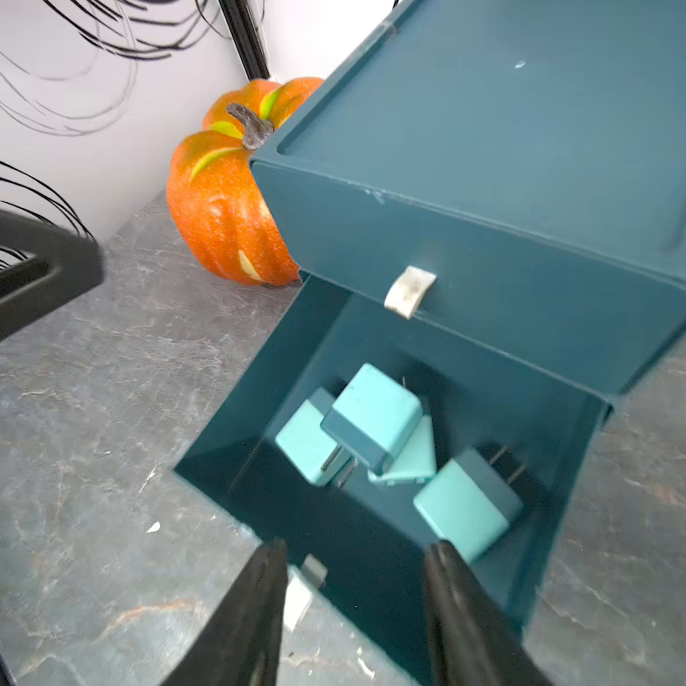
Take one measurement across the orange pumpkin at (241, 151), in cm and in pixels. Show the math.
Real size ≈ 20.0 cm
Edges: (227, 277), (250, 82)
Apparent size = √((250 − 227)² + (277 − 82)²) = 196 px
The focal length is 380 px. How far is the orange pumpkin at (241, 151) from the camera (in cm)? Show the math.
Depth = focal length × real size ÷ apparent size = 380 × 20.0 ÷ 196 = 38.8 cm
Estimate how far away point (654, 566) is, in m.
0.256
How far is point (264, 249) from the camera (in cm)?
36.4
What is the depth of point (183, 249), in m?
0.518
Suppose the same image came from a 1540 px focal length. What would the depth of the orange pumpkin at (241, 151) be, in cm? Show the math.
Depth = focal length × real size ÷ apparent size = 1540 × 20.0 ÷ 196 = 157.1 cm
